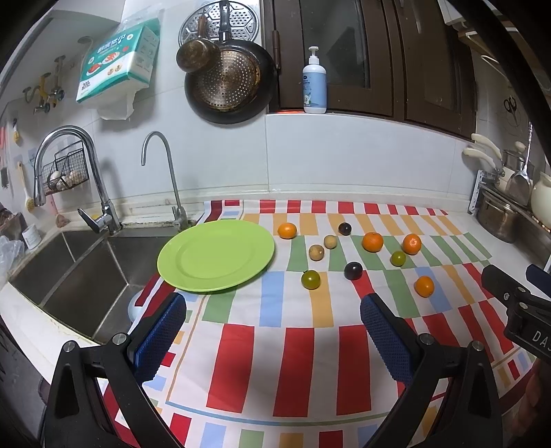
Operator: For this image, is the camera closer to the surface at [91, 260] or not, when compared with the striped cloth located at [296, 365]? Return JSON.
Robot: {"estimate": false}
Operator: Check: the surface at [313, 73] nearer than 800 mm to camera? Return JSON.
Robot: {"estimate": true}
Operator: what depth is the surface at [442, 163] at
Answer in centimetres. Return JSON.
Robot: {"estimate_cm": 47.1}
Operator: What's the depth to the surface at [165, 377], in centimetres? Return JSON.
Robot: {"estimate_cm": 18.2}
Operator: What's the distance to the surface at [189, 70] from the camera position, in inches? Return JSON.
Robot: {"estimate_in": 13.3}
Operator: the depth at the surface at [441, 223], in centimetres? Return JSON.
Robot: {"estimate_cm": 46.1}
